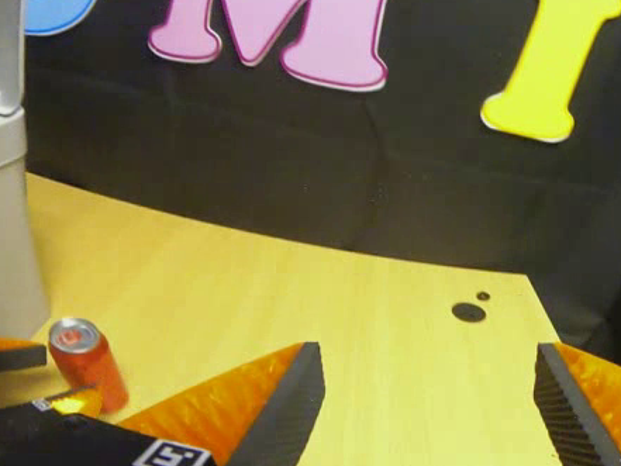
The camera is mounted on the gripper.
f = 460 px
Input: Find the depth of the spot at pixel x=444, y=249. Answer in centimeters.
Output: Around 75 centimeters.
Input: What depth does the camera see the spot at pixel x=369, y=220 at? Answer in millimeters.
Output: The spot at pixel x=369, y=220 sits about 728 millimeters away.
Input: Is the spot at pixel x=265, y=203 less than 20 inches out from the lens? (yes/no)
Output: No.
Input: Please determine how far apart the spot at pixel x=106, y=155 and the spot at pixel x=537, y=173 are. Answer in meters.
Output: Approximately 0.73 meters.
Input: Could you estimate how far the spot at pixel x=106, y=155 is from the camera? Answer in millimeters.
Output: It's about 722 millimeters away.
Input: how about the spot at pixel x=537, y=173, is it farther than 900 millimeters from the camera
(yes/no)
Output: No.
